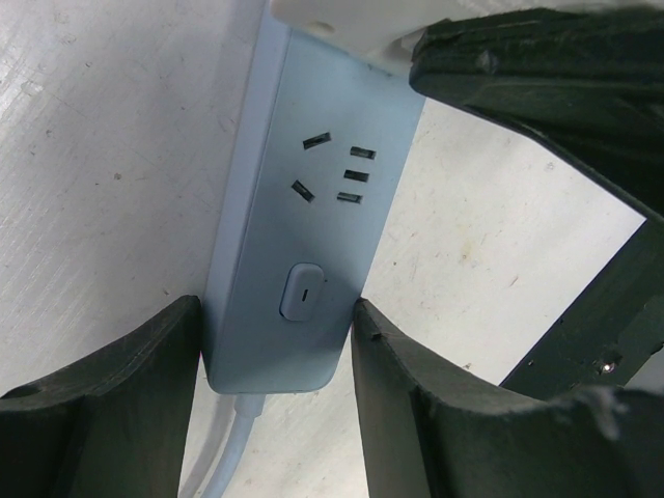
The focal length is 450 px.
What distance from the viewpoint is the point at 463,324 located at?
0.730 feet

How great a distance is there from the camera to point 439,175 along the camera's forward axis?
0.177 meters

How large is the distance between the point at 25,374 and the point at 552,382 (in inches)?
11.10

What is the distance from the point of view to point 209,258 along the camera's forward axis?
0.470ft

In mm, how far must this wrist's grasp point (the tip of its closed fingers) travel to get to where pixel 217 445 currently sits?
72

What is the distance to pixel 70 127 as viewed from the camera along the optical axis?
0.359 ft

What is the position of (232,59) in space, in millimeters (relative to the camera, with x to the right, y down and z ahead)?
(-28, -53, 123)

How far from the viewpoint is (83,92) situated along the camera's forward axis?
10.8cm

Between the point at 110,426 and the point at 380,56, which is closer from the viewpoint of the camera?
the point at 110,426

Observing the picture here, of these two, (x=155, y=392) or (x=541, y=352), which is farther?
(x=541, y=352)

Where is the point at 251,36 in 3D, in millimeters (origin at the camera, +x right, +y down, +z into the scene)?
(-22, -59, 123)

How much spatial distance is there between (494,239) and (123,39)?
0.546 feet

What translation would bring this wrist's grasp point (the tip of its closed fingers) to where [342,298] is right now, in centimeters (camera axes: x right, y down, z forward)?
(2.2, -0.4, -0.9)

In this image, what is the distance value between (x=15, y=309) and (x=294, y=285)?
0.263 ft

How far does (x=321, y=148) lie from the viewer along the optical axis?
0.116m

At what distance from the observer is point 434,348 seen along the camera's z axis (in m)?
0.220

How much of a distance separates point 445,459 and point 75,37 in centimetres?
11.8

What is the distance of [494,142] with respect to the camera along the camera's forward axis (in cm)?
18.4

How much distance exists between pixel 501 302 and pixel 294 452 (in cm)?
12.4

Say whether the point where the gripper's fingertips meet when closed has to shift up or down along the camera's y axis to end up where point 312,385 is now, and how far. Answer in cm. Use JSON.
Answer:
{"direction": "down", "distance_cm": 2.7}

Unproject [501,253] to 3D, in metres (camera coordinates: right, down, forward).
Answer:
(0.077, 0.002, 0.214)

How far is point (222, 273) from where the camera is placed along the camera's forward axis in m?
0.127

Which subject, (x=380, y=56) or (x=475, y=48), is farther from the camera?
(x=380, y=56)

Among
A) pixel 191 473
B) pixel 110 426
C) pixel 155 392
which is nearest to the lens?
pixel 110 426

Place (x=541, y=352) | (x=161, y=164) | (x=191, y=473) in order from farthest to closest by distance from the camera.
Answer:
1. (x=541, y=352)
2. (x=191, y=473)
3. (x=161, y=164)

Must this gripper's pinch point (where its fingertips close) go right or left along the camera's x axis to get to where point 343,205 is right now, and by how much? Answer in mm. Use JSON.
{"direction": "right", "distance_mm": 22}

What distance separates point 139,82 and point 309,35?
0.047 metres
